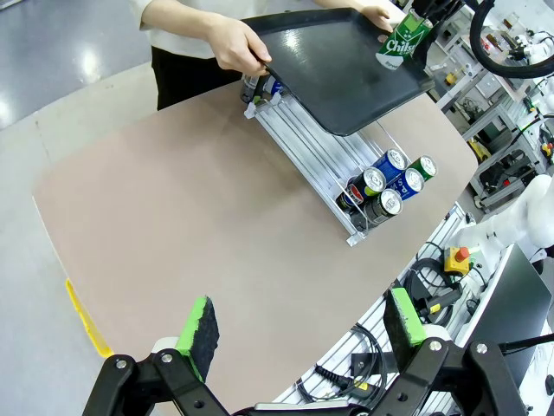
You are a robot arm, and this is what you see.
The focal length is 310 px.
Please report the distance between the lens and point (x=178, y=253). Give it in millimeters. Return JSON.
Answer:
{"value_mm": 531}
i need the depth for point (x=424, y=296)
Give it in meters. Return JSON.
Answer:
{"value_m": 0.823}
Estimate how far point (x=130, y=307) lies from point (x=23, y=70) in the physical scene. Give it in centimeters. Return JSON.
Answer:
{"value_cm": 204.4}
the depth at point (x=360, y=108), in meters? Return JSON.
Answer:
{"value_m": 0.526}
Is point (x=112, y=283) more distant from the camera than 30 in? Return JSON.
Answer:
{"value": false}
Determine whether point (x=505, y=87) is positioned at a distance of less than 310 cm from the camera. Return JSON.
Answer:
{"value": true}
